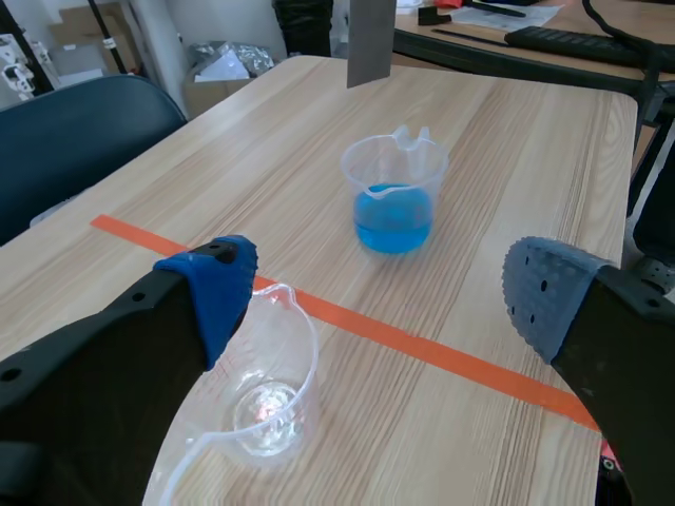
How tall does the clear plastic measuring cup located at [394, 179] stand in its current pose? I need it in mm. roughly 88 mm
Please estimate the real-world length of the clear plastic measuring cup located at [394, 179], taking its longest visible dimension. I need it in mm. roughly 112 mm
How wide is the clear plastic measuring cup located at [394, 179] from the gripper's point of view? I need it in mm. roughly 76 mm
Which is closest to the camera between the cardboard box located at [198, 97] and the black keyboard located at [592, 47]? the black keyboard
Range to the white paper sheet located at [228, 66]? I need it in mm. roughly 2232 mm
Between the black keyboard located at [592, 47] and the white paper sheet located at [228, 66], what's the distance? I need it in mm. roughly 2017 mm
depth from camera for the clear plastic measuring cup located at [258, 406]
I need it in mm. roughly 301 mm
